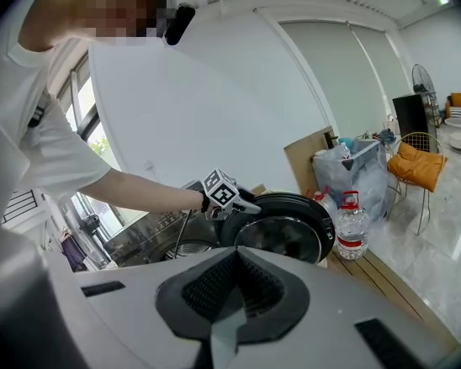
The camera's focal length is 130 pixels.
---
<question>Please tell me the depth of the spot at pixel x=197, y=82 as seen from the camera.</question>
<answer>1.071 m</answer>
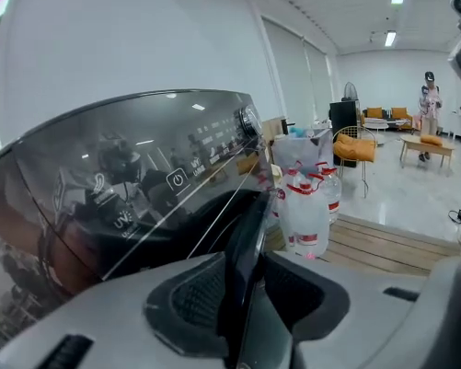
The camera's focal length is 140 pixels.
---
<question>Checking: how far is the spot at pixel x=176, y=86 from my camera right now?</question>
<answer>0.824 m</answer>
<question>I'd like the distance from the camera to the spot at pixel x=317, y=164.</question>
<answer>1.013 m</answer>
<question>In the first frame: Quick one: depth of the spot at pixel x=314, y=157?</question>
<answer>1.100 m</answer>
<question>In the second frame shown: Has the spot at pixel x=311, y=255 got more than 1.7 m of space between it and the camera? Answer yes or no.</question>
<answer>no</answer>
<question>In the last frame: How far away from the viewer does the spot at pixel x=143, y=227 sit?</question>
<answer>0.092 m</answer>
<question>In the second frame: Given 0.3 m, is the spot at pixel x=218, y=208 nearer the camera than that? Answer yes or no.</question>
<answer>yes</answer>
